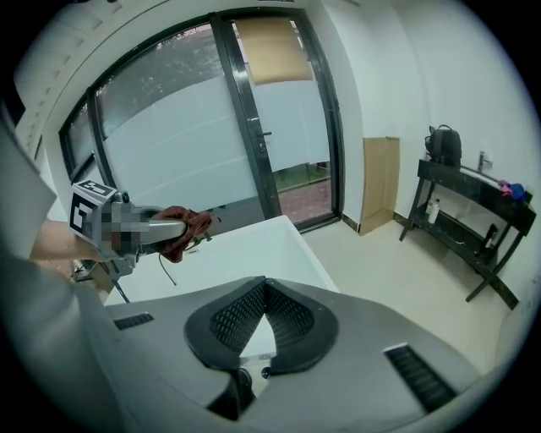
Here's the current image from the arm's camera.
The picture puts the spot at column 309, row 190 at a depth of 130.5 centimeters.
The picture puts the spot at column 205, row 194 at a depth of 116.2 centimeters.
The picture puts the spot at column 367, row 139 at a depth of 79.2 centimeters.
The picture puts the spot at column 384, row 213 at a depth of 114.6 centimeters.
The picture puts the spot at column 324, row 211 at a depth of 145.8 centimeters.
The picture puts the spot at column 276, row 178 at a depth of 118.5 centimeters.
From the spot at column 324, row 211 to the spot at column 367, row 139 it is 88.6 centimeters.
